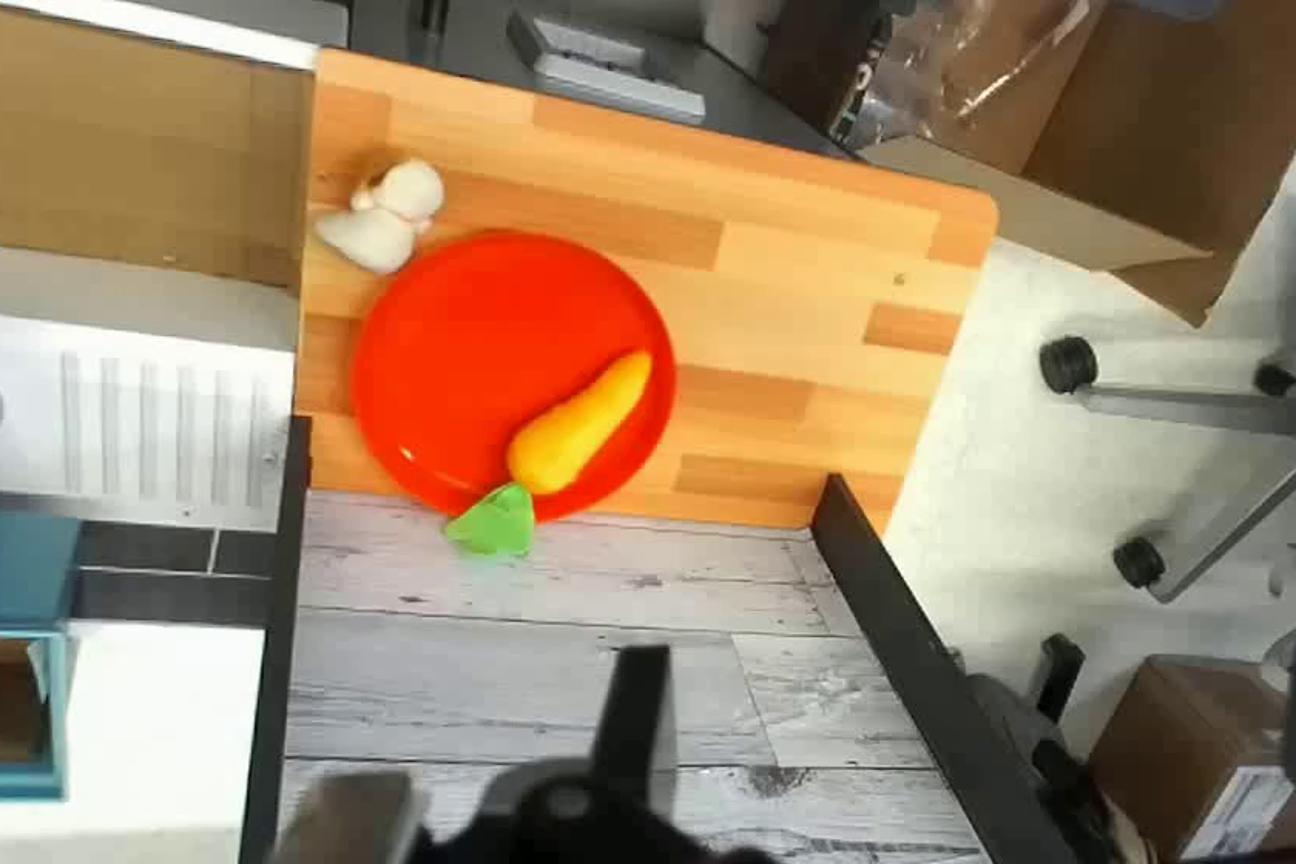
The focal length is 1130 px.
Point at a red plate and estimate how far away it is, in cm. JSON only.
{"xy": [508, 313], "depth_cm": 64.3}
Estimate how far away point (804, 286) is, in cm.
68.7
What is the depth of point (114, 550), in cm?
62.7
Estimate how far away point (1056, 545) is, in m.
1.50
